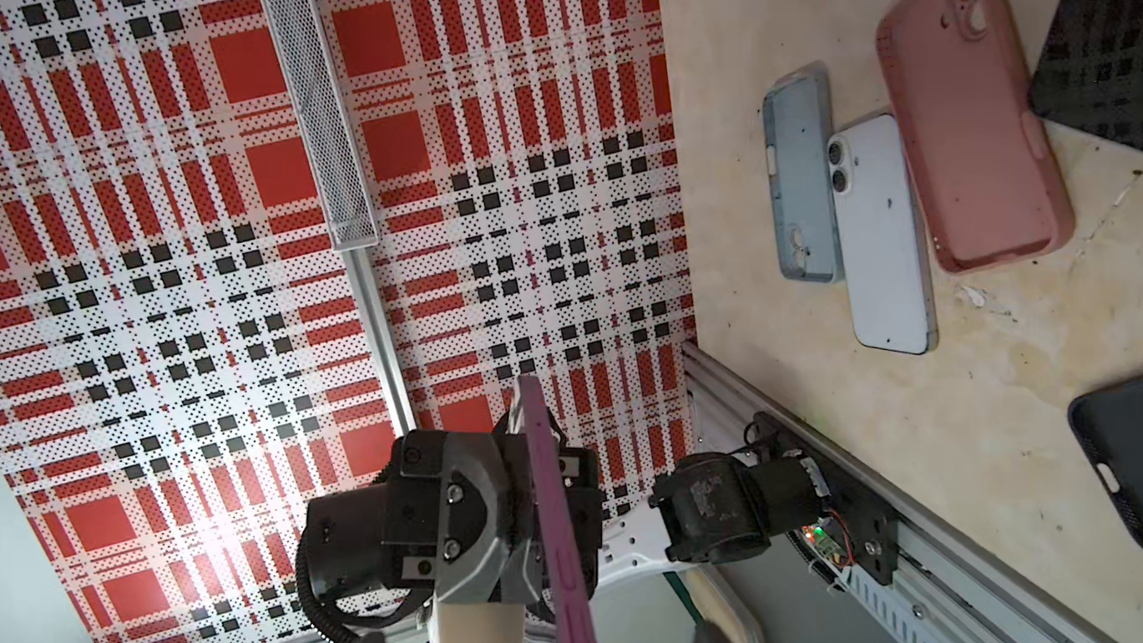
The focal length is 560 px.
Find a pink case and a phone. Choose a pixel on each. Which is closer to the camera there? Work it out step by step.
Pink case: pixel (986, 179), depth: about 30.0 cm
Phone: pixel (886, 272), depth: about 38.0 cm
Depths: 30.0 < 38.0
Closer to the camera: pink case
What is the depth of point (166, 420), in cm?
74.5
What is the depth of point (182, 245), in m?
0.694
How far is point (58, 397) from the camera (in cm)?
71.7
